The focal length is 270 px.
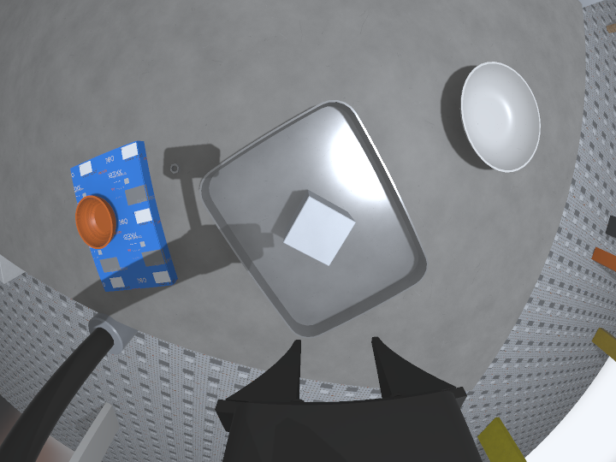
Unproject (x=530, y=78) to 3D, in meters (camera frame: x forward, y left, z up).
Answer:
(0.313, -0.389, 0.267)

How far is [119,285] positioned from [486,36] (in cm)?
72.9

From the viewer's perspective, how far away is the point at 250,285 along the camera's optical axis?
39.9 centimetres

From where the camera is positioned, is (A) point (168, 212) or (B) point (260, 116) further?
(A) point (168, 212)

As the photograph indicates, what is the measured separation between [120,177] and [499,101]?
587 mm

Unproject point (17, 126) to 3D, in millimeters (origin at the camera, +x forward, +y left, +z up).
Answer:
(304, 600, 217)

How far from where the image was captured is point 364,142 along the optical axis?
1.123 feet

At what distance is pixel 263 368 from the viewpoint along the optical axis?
44.4cm

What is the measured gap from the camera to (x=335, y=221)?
309 millimetres

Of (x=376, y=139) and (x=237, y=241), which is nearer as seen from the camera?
(x=376, y=139)

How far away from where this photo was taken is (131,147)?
0.318 m

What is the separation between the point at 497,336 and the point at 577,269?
1870 mm

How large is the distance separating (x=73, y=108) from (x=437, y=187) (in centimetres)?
60.8

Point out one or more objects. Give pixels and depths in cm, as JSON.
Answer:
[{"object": "book", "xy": [135, 220], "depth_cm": 34.6}, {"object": "cube", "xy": [318, 228], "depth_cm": 31.0}, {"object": "bowl", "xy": [95, 222], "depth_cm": 34.0}, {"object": "tray", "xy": [337, 176], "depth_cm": 35.6}, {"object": "nut", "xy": [172, 168], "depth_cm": 34.5}]

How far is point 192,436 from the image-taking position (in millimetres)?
1655

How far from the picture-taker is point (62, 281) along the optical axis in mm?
395

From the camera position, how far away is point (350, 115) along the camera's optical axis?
33.0 centimetres
